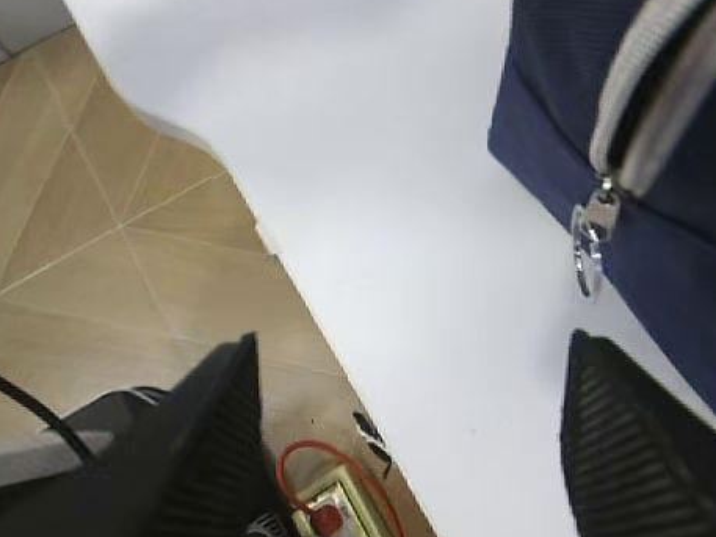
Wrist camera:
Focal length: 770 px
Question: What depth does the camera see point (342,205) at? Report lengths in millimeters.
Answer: around 313 millimeters

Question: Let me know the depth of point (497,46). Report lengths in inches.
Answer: around 13.1 inches

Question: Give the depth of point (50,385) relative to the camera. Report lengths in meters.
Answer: around 1.134 meters

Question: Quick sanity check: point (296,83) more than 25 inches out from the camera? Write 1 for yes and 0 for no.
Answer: 0

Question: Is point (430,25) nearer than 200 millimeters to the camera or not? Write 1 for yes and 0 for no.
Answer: 0

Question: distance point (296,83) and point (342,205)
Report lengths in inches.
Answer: around 2.6 inches

